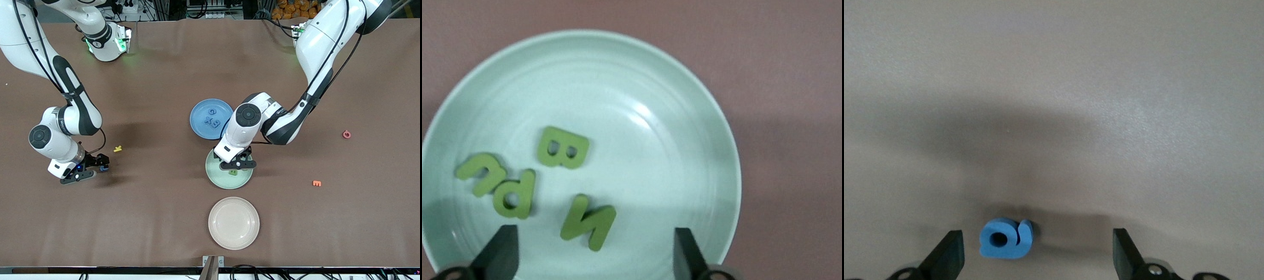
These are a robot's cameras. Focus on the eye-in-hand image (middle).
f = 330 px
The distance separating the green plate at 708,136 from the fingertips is 101 mm.
